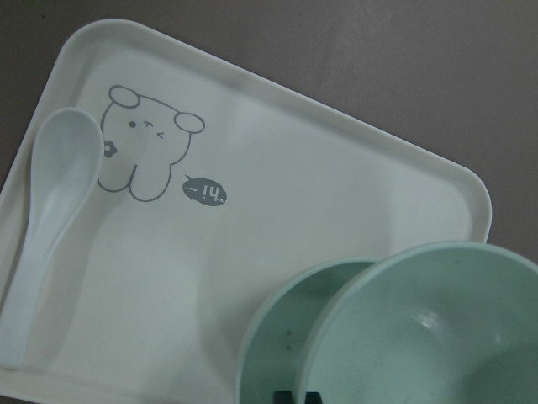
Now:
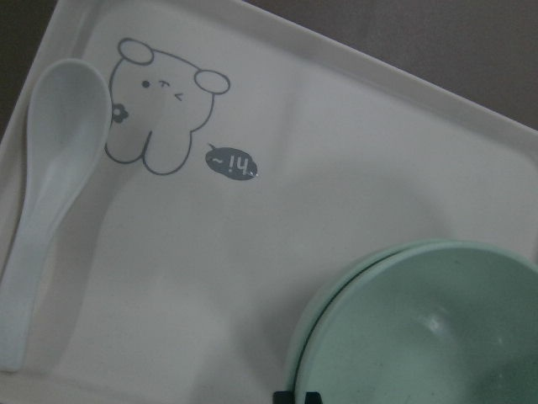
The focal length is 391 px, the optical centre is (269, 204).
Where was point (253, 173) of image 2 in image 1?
[223, 200]
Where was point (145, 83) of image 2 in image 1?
[131, 124]
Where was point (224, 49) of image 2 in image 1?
[200, 95]
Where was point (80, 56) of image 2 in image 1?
[76, 102]
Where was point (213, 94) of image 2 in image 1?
[190, 133]
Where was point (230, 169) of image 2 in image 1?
[204, 196]
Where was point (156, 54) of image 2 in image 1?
[142, 99]
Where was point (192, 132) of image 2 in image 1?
[171, 165]
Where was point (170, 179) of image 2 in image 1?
[152, 205]
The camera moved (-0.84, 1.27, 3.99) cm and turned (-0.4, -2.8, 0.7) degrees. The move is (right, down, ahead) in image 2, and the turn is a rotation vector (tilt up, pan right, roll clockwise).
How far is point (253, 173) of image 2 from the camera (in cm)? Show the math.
In image 1: (223, 200)
Lens distortion: small
Without the rotation = (223, 200) rotated by (0.4, 2.8, -0.7) degrees = (242, 198)
Shift in y = 198 − 173 = 25 px
Pixels from centre = 198 − 204 = -6 px
Depth = (focal length × move down − pixels from centre × move ahead) ÷ shift = (391 × 1.27 − (-6) × 3.99) ÷ 25 = (496.57 − (-23.94)) ÷ 25 = 520.51 ÷ 25 = 20.8 cm
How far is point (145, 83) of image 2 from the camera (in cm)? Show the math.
In image 1: (131, 124)
Lens distortion: small
Without the rotation = (131, 124) rotated by (0.4, 2.8, -0.7) degrees = (151, 124)
Shift in y = 124 − 83 = 41 px
Pixels from centre = 124 − 204 = -80 px
Depth = (focal length × move down − pixels from centre × move ahead) ÷ shift = (391 × 1.27 − (-80) × 3.99) ÷ 41 = (496.57 − (-319.2)) ÷ 41 = 815.77 ÷ 41 = 19.9 cm
